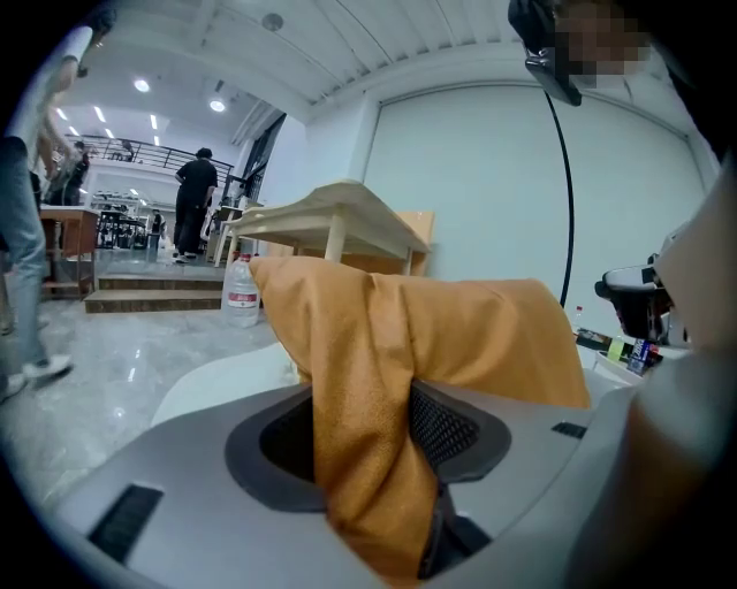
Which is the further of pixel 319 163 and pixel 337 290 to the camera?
pixel 319 163

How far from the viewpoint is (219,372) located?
0.505 feet

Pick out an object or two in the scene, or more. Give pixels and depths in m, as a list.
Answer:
- wooden table (341, 219): 0.498 m
- fabric (370, 380): 0.086 m

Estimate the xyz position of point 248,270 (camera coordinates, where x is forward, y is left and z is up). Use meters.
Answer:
(1.055, 0.810, 0.181)

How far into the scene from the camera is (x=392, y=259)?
1125mm

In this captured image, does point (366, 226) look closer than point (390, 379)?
No

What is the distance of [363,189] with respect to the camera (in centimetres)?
39.0

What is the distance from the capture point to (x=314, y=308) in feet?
0.309

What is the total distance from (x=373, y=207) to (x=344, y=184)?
13.6cm

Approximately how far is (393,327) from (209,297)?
70.60 inches

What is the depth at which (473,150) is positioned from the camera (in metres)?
0.989

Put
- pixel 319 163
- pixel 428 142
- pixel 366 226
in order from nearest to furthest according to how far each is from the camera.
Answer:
pixel 366 226 → pixel 428 142 → pixel 319 163

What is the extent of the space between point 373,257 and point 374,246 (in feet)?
1.480

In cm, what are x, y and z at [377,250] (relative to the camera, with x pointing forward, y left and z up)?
(86.8, -5.2, 24.0)

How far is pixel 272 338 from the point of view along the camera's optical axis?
105.6 centimetres

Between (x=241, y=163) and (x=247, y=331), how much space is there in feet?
22.600

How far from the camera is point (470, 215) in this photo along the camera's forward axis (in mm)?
1065

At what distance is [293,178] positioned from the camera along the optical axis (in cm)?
201.2
